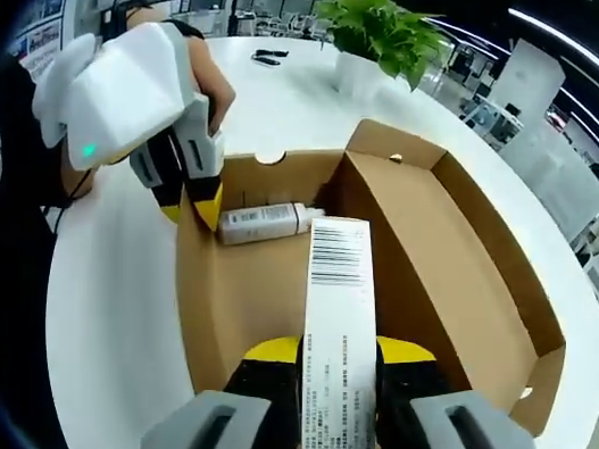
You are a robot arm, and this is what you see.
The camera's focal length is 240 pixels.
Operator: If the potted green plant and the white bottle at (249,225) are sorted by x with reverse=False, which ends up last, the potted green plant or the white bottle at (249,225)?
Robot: The potted green plant.
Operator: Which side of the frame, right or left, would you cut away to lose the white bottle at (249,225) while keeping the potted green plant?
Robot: Left.
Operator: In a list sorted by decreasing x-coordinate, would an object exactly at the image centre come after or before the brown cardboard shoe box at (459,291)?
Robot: After.
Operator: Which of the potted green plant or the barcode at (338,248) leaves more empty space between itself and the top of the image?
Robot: The barcode.
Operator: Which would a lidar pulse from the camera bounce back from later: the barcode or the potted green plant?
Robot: The potted green plant.
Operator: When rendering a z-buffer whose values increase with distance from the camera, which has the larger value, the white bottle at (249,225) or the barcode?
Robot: The white bottle.
